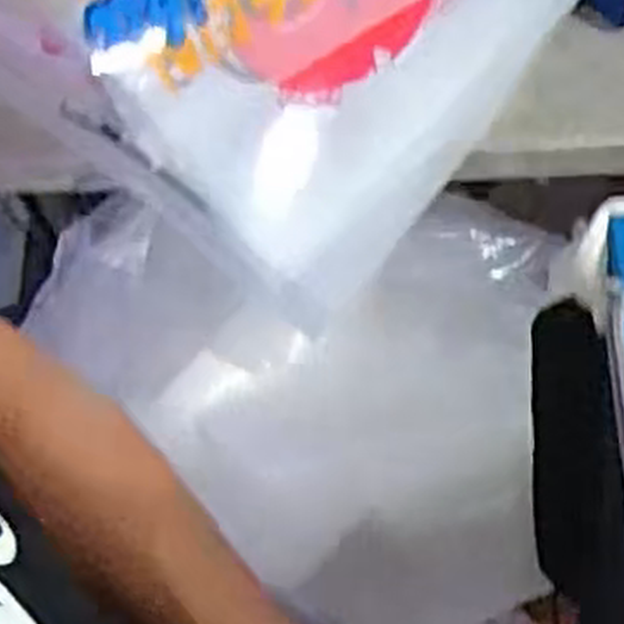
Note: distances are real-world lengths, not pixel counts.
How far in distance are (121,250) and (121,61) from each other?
1.045 ft

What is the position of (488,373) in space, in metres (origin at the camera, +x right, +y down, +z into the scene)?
(0.161, 0.056, 1.019)

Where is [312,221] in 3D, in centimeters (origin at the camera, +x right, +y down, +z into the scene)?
(0.1, -6.7, 83.4)

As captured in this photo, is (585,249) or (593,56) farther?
(593,56)

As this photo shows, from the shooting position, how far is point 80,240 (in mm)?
1079

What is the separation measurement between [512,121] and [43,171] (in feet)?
1.230

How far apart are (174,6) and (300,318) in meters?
0.253

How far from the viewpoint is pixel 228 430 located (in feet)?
3.554

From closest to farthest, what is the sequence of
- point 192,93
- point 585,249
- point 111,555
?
1. point 111,555
2. point 585,249
3. point 192,93

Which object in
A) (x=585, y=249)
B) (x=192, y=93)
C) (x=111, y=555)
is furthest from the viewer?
(x=192, y=93)

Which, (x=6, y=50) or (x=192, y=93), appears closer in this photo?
(x=192, y=93)

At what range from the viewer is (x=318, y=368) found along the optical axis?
1.073m

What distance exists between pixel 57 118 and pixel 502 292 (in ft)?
1.351

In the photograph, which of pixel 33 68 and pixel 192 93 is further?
pixel 33 68

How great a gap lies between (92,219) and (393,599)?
453mm

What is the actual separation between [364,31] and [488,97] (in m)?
0.109

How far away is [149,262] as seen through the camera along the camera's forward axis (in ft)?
3.491

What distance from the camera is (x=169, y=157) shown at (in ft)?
2.642

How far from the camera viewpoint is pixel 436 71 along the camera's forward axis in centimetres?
87.1

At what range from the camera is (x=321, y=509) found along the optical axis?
40.96 inches

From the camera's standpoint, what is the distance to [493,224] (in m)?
1.027

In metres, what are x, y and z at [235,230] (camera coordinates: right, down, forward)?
(-0.055, -0.060, 0.827)

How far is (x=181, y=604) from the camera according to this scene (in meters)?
0.491
